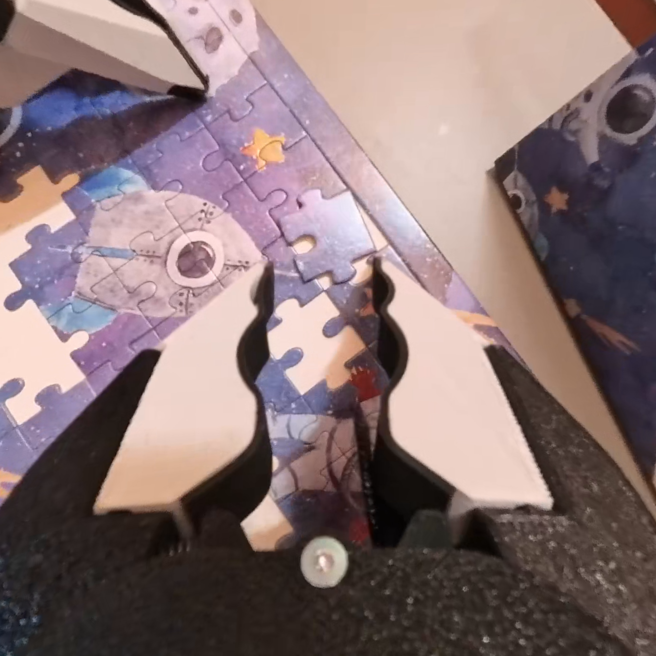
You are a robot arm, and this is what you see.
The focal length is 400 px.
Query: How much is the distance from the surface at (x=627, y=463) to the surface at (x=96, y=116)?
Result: 24.7 centimeters
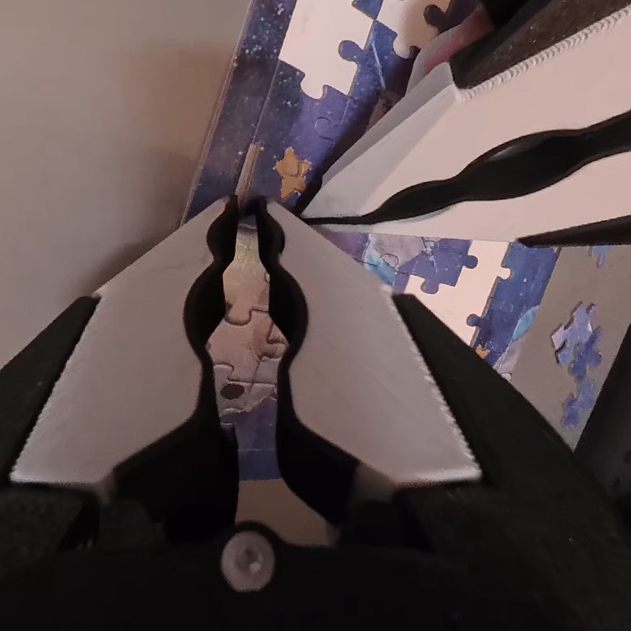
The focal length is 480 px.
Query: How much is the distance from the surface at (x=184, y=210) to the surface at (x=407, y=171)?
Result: 6.7 centimeters
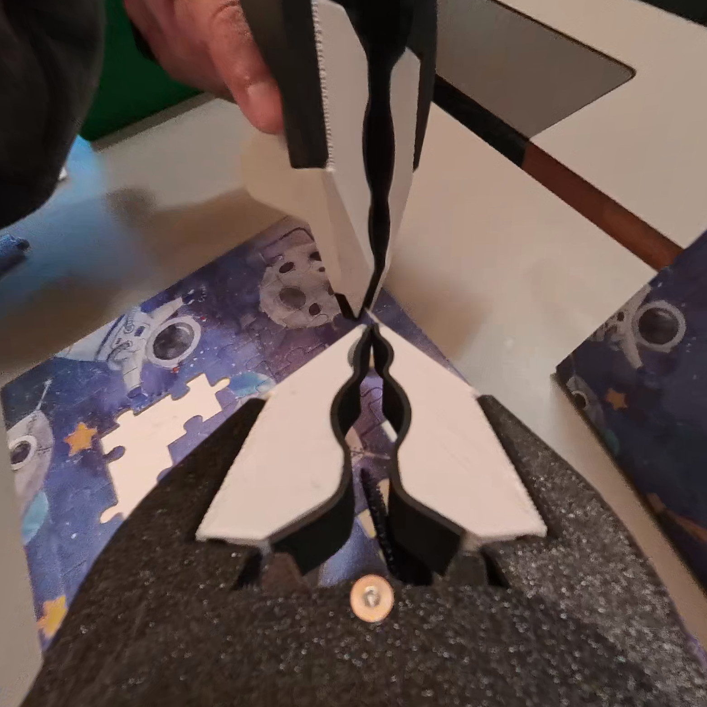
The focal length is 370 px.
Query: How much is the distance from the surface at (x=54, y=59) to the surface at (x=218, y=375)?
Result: 15.7 centimeters
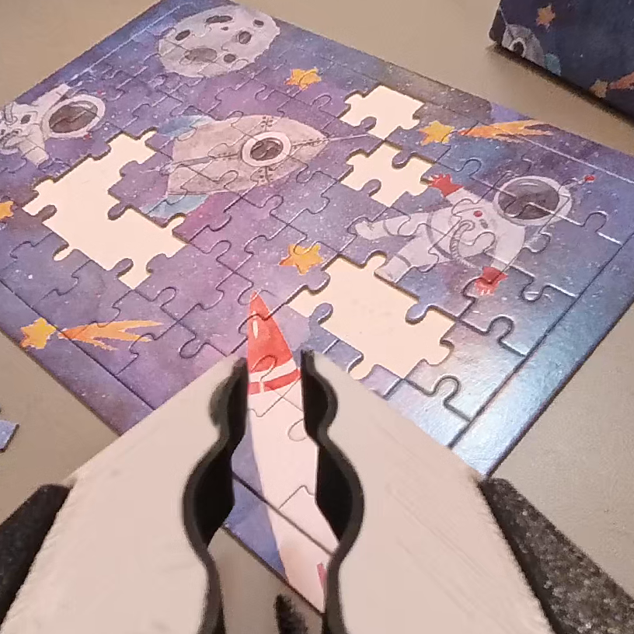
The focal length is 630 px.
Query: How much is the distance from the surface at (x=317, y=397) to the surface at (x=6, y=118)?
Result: 28.4 centimeters
